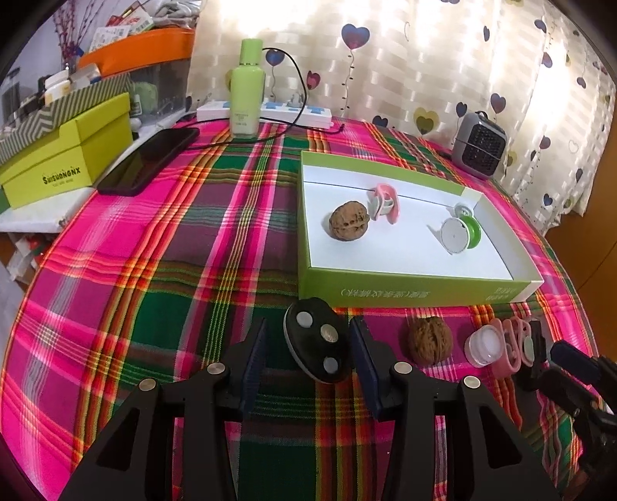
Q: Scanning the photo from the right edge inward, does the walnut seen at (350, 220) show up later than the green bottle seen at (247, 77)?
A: No.
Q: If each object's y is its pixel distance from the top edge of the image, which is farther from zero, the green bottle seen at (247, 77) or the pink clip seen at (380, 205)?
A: The pink clip.
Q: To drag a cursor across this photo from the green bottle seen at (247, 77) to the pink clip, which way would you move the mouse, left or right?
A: Right.
